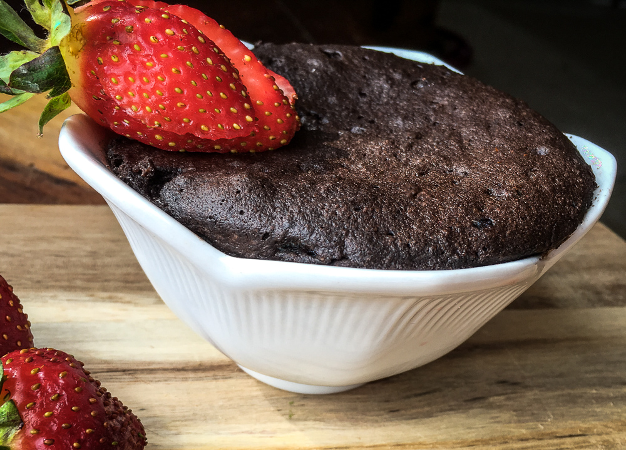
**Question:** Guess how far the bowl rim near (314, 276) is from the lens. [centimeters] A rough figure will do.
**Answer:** Around 16 centimeters.

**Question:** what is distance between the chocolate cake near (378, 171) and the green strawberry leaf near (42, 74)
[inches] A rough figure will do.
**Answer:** Around 3 inches.

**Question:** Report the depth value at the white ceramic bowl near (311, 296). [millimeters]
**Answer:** Around 162 millimeters.

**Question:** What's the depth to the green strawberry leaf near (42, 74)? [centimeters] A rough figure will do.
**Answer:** Around 16 centimeters.

